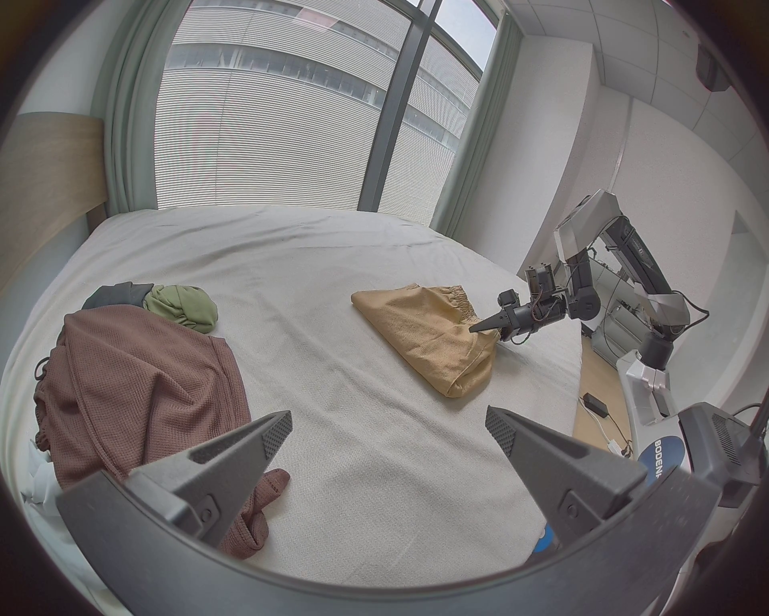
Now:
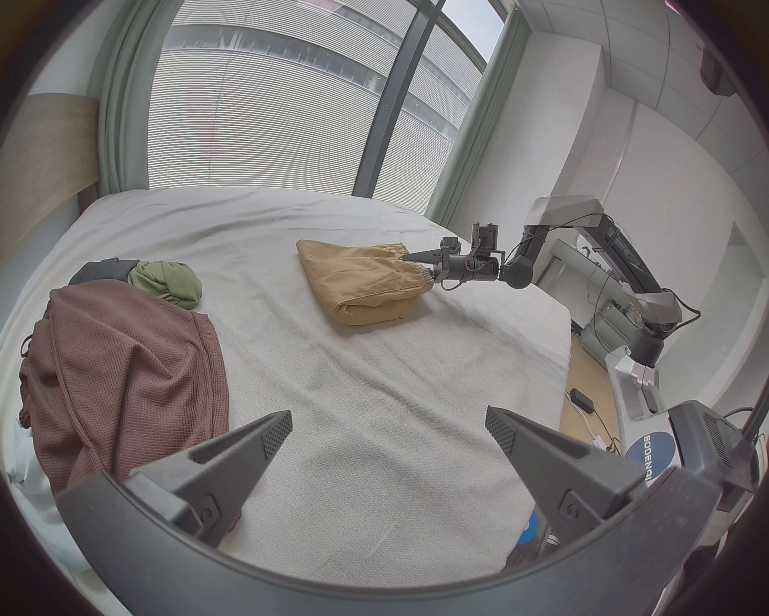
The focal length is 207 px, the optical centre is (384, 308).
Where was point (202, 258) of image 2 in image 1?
[216, 280]
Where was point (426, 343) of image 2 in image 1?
hidden
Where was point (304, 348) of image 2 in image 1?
[321, 369]
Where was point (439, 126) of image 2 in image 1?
[439, 136]
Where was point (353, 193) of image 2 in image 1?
[359, 207]
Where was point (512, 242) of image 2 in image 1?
[518, 248]
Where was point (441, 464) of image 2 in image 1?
[458, 478]
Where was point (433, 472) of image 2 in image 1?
[450, 486]
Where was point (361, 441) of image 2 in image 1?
[381, 459]
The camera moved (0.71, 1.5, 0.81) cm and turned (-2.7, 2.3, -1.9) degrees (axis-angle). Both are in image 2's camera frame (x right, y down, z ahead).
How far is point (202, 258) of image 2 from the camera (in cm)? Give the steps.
Same point in image 1: (216, 280)
Lens distortion: too large to triangulate
Depth ≈ 32.2 cm
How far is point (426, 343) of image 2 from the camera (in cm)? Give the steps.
Same point in image 1: hidden, so can't triangulate
Depth ≈ 35.7 cm
